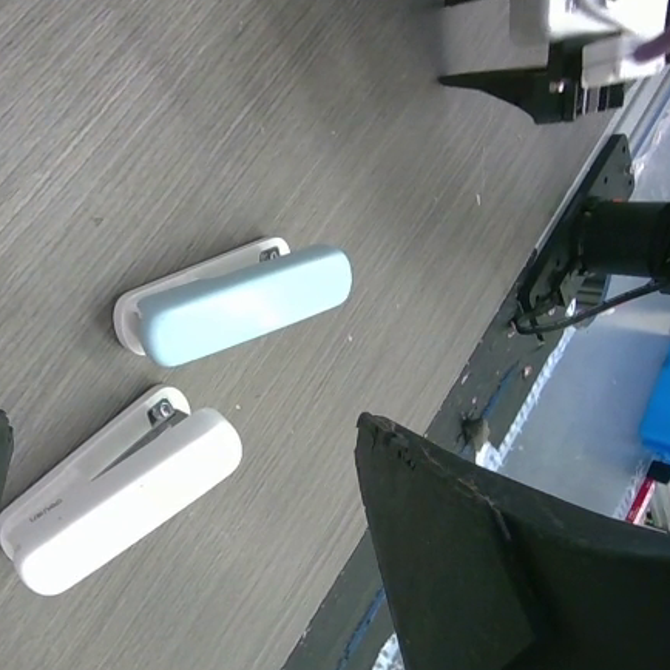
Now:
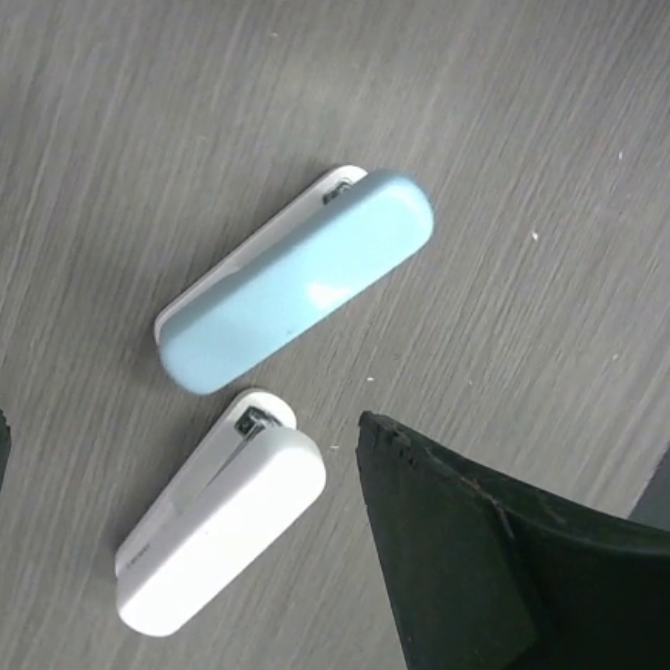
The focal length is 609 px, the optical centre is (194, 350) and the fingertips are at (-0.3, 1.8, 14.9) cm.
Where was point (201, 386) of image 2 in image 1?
[169, 357]
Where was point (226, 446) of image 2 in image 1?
[136, 429]
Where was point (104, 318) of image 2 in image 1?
[78, 280]
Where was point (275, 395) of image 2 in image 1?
[183, 395]
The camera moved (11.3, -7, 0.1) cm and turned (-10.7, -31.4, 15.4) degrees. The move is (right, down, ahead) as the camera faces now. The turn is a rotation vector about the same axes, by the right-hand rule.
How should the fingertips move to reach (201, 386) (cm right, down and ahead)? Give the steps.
In image 1: (169, 357)
Lens distortion: small
Without the rotation = (169, 357) rotated by (10.7, 31.4, -15.4) degrees = (517, 190)
Parallax in x = 517 − 201 = 316 px
Pixels from centre = 517 − 194 = 323 px
Depth = (focal length × move right − pixels from centre × move ahead) / parallax = (609 × 11.3 − 323 × 0.1) / 316 = (6881.7 − 32.3) / 316 = 6849.4 / 316 = 21.7 cm
Right of the camera = (x − centre x) × depth / focal length = (201 − 194) × 21.7 / 609 = 0.2 cm
Down from the camera = (y − centre y) × depth / focal length = (386 − 350) × 21.7 / 609 = 1.3 cm
Offset = (right, down, depth) − fingertips = (0.2, 1.3, 21.7) − (-0.3, 1.8, 14.9) = (0.5, -0.5, 6.8) cm
Between the fingers? no
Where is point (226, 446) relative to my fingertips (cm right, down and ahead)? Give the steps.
In image 1: (136, 429)
Lens distortion: small
Without the rotation = (136, 429) rotated by (10.7, 31.4, -15.4) degrees = (496, 280)
Parallax in x = 496 − 226 = 270 px
Pixels from centre = 496 − 194 = 302 px
Depth = (focal length × move right − pixels from centre × move ahead) / parallax = (609 × 11.3 − 302 × 0.1) / 270 = (6881.7 − 30.2) / 270 = 6851.5 / 270 = 25.4 cm
Right of the camera = (x − centre x) × depth / focal length = (226 − 194) × 25.4 / 609 = 1.3 cm
Down from the camera = (y − centre y) × depth / focal length = (446 − 350) × 25.4 / 609 = 4.0 cm
Offset = (right, down, depth) − fingertips = (1.3, 4.0, 25.4) − (-0.3, 1.8, 14.9) = (1.6, 2.2, 10.5) cm
Between the fingers? no
